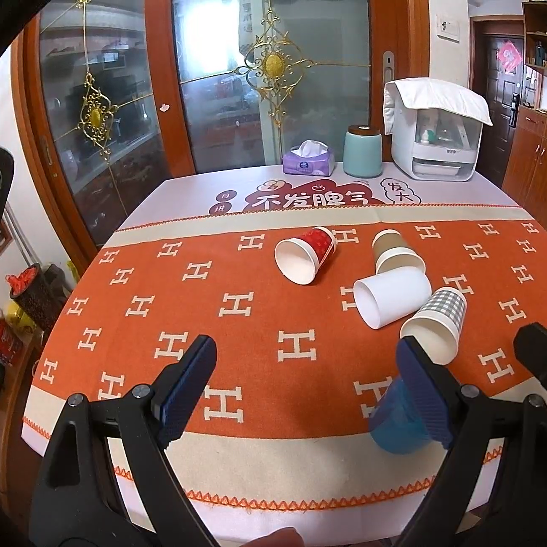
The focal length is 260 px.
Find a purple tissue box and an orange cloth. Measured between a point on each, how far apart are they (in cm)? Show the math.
Purple tissue box: pixel (309, 160), depth ≈ 67.5 cm
Orange cloth: pixel (247, 303), depth ≈ 36.6 cm
Gap across the image ≈ 35.6 cm
Depth gap = 67.5 - 36.6 = 30.9 cm
Distance = sqrt(gap across the image^2 + depth gap^2) = sqrt(35.6^2 + 30.9^2) = 47.1 cm
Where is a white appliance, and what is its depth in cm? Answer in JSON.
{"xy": [436, 139], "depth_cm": 59.7}
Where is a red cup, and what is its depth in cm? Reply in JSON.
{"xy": [308, 259], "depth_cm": 36.4}
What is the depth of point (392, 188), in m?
0.634
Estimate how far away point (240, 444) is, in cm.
21.7
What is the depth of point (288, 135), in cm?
77.9
